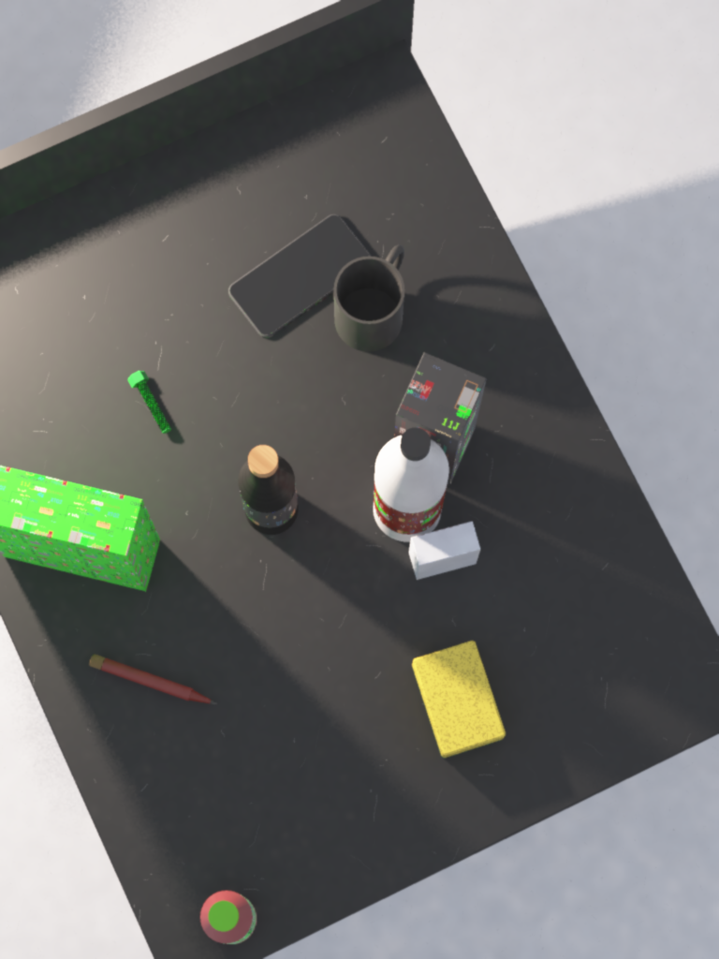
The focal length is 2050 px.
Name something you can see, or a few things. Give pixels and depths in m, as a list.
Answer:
- box (76, 529): 2.083 m
- bottle (268, 491): 2.126 m

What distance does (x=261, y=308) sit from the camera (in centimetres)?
234.0

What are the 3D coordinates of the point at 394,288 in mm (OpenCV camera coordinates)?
(40, -214, 2306)

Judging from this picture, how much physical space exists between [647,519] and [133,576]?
0.576m

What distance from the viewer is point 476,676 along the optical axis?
2.217 metres

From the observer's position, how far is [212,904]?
206.8cm

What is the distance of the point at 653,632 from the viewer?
2.265m

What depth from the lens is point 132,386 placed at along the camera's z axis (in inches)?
91.16

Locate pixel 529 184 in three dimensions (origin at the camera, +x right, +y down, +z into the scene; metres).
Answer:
(0.273, -0.474, 3.296)

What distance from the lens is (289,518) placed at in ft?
7.373

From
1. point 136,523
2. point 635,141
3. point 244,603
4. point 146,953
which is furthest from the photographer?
point 635,141

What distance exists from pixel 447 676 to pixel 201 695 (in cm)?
27.0

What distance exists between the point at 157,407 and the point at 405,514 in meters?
0.339

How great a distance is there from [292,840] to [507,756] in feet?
0.823

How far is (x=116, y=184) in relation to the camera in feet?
7.817

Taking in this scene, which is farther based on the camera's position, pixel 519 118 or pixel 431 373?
pixel 519 118

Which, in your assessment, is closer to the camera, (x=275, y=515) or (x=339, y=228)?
(x=275, y=515)

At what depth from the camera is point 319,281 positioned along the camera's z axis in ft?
7.703
